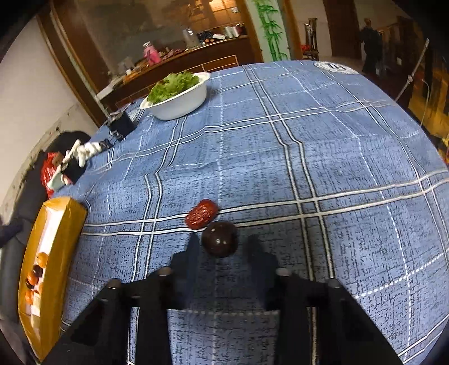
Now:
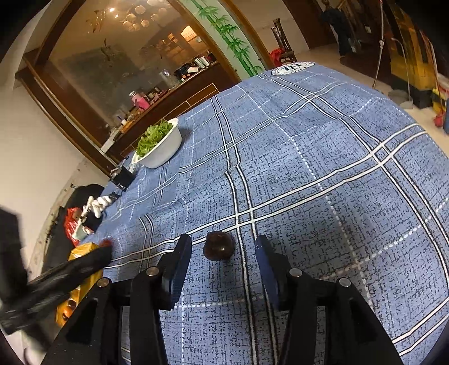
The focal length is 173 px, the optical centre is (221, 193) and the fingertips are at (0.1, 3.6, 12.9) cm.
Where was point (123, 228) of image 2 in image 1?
[117, 185]
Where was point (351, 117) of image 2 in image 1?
[403, 140]
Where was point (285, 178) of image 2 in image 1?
[349, 175]
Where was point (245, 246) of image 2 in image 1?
[311, 243]
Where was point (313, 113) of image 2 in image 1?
[369, 120]
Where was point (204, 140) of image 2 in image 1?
[237, 104]
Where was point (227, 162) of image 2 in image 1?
[275, 135]
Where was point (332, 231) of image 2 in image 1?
[392, 242]
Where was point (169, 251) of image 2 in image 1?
[190, 230]
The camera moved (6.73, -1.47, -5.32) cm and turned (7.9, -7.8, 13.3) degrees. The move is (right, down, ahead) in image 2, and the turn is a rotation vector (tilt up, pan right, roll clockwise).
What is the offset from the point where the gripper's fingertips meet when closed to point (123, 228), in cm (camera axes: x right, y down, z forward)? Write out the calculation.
Match in image 1: (117, 185)
Lens distortion: too large to triangulate
Depth ≈ 29.1 cm
Right of the camera ≈ -18.9 cm
Down from the camera ≈ 6.6 cm
Offset = (right, down, depth) − fingertips = (-18.9, 6.6, 29.1) − (0.1, 3.6, 12.9) = (-19.0, 3.0, 16.2) cm
Would the fingertips close on that exact spot? no
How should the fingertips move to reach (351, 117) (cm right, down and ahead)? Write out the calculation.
Match in image 1: (403, 140)
Lens distortion: too large to triangulate
Depth ≈ 14.9 cm
Right of the camera ≈ 15.7 cm
Down from the camera ≈ -9.3 cm
Offset = (right, down, depth) − fingertips = (15.7, -9.3, 14.9) − (0.1, 3.6, 12.9) = (15.6, -12.9, 2.0) cm
Would the fingertips close on that exact spot? no
